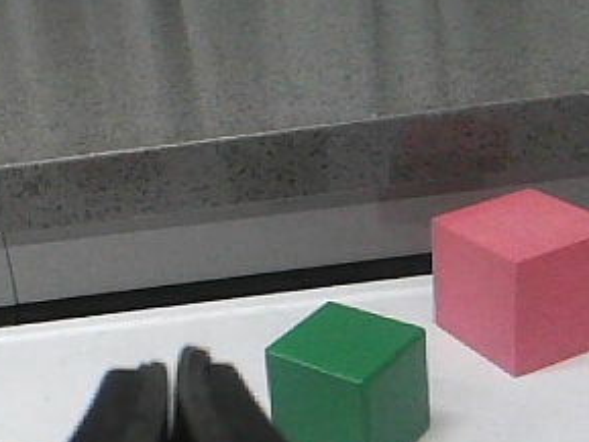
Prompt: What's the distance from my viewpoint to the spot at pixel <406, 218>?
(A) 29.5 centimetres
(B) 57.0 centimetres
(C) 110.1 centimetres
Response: B

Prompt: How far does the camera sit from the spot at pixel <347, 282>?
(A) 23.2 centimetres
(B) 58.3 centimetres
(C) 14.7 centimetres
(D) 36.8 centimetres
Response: B

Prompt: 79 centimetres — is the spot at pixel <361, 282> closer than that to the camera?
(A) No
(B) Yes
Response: B

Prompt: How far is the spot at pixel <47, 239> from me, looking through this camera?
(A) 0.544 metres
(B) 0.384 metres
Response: A

